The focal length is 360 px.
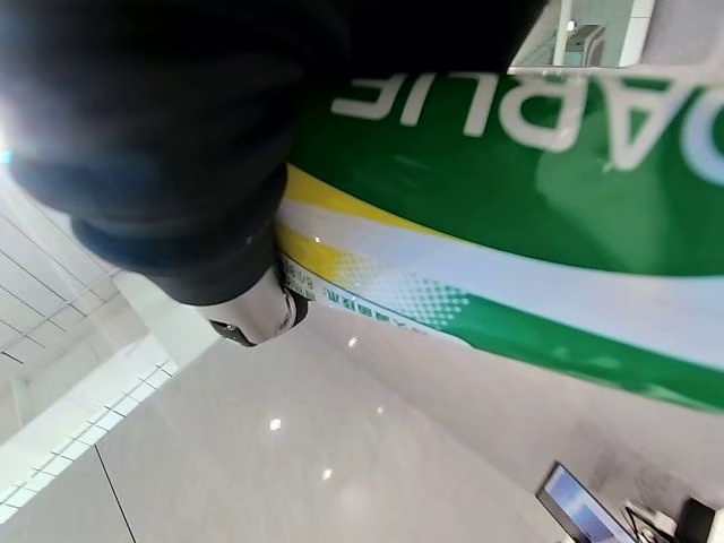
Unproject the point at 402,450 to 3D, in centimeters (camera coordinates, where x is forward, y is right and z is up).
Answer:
(141.8, 22.8, -64.1)

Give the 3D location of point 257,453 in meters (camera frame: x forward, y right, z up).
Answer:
(1.526, -0.374, -0.699)

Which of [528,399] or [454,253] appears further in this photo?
[528,399]

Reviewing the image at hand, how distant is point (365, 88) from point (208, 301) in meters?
0.059

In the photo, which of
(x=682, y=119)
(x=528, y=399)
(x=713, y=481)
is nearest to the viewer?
(x=682, y=119)

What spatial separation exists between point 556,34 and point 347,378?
1473 mm

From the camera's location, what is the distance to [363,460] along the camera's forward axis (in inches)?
56.03

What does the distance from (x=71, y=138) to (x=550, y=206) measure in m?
0.086

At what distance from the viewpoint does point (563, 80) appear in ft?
0.258

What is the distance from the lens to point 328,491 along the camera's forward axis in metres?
1.380

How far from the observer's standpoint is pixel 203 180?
6.3 cm

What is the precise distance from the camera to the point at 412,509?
128.7 centimetres

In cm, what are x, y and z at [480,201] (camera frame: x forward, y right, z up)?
(7.4, 2.8, 1.8)

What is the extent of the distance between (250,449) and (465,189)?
168.5cm

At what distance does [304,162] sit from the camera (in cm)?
8.0

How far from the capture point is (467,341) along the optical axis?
0.086m

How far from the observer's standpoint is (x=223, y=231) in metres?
0.073

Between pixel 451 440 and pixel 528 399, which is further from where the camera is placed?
pixel 451 440

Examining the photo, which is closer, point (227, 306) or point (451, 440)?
point (227, 306)

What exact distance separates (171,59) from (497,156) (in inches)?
2.44

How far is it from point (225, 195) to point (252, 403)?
5.749 feet

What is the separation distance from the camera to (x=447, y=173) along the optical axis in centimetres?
7.6

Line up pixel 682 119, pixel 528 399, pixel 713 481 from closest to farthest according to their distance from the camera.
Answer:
pixel 682 119
pixel 713 481
pixel 528 399
